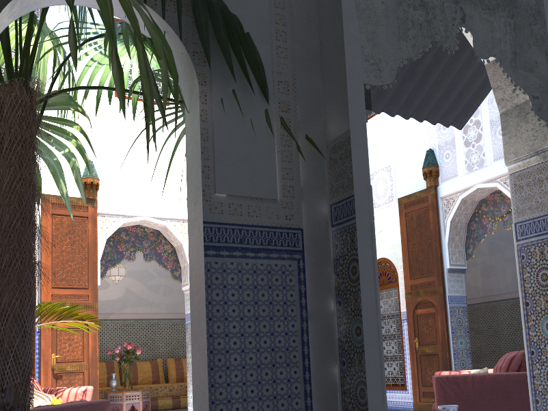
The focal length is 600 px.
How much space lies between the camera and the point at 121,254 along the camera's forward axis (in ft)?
22.8

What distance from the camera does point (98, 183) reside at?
6677 mm

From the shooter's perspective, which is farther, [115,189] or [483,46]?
[115,189]

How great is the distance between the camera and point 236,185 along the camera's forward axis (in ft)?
7.40

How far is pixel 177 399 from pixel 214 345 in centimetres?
656

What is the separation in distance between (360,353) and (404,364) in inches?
201

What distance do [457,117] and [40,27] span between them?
2.52 meters

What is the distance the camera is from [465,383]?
11.9 feet

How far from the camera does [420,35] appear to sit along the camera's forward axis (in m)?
2.50

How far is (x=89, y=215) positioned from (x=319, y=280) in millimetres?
4735

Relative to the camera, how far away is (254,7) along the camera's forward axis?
249 centimetres

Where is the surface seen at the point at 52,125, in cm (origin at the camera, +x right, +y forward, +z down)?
(-112, 315, -40)

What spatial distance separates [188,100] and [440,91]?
6.48 ft

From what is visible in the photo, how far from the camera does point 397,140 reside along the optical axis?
748 centimetres

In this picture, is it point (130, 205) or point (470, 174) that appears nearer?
point (470, 174)

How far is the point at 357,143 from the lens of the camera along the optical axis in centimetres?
221

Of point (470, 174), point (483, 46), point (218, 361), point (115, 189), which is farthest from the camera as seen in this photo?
point (115, 189)

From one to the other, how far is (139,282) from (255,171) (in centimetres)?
710

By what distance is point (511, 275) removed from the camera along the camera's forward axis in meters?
8.48

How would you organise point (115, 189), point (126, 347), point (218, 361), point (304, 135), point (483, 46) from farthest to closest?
1. point (126, 347)
2. point (115, 189)
3. point (483, 46)
4. point (304, 135)
5. point (218, 361)

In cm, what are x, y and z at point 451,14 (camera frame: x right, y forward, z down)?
(75, 262, -79)

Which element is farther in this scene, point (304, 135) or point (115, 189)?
point (115, 189)

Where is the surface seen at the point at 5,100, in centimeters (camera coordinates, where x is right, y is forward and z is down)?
(-99, 230, -38)
